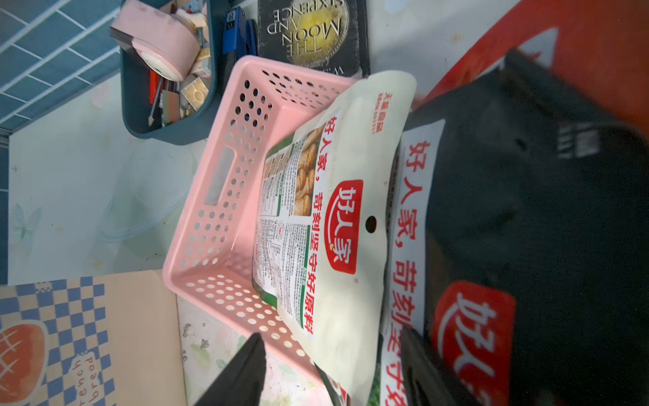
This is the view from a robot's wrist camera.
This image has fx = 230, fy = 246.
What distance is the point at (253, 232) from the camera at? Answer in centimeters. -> 31.9 cm
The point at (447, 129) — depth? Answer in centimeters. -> 8.8 cm
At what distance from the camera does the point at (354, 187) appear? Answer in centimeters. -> 12.5 cm
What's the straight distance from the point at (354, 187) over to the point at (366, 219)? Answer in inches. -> 0.7 in
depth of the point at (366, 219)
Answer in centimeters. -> 11.7 cm
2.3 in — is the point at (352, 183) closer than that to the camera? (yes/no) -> no
